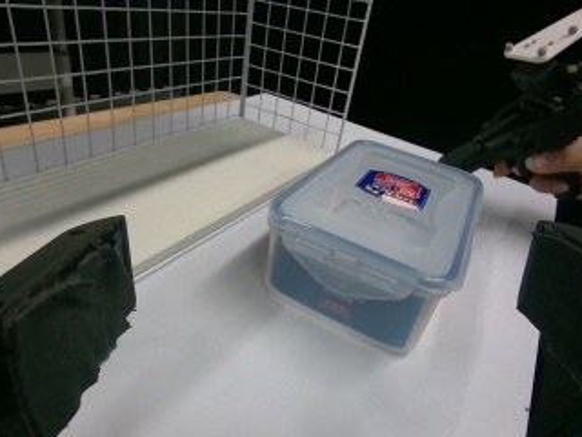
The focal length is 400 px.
- true distance pixel x=270, y=150 to pixel x=260, y=192: 105 millimetres
- 3D dist pixel x=230, y=414 to pixel x=150, y=203: 193 millimetres
- depth of pixel x=270, y=150: 469 millimetres
- pixel x=188, y=153 z-depth: 422 millimetres
- pixel x=260, y=192 depth from viewpoint: 380 millimetres
- farther from viewpoint pixel x=150, y=203 vs pixel x=230, y=414: pixel x=150, y=203
- dist pixel x=200, y=237 to pixel x=188, y=153: 139 millimetres
